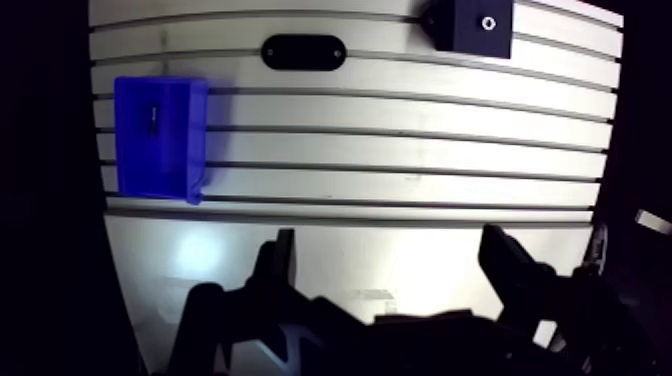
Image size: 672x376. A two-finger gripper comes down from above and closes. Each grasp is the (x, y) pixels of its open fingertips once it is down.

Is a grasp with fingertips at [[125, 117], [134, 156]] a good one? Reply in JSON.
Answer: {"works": false, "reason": "too_narrow"}

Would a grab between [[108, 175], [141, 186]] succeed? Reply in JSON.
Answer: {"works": false, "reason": "off_balance"}

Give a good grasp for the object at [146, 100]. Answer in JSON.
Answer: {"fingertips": [[186, 135], [208, 153]]}

